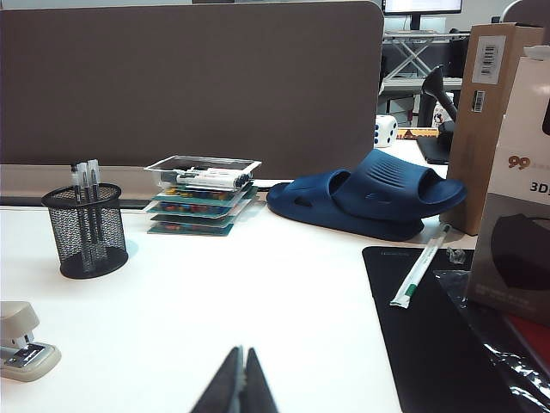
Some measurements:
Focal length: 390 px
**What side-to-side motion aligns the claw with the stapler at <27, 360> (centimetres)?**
21.6 cm left.

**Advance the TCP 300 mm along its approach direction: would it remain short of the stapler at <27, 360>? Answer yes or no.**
No.

